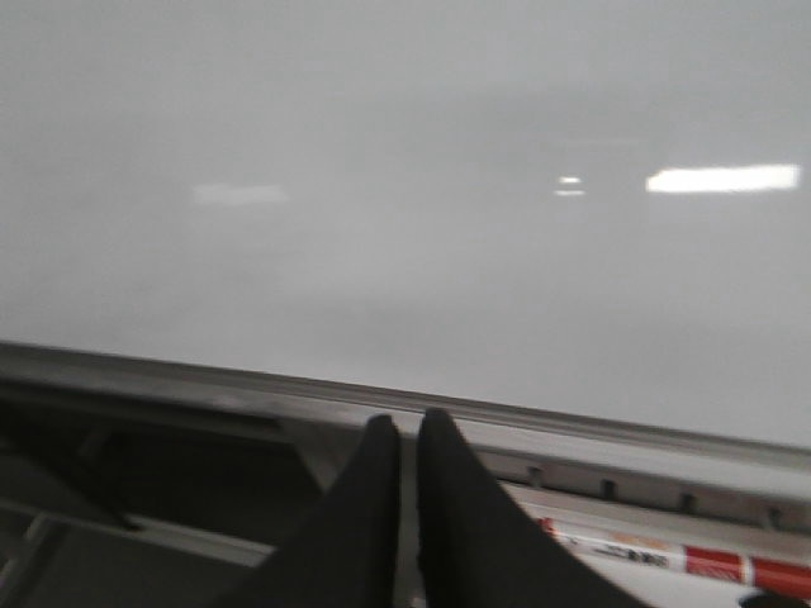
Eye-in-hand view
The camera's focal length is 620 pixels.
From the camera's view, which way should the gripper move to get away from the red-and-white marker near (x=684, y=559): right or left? left
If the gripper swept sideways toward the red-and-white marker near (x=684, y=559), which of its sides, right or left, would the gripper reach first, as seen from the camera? left
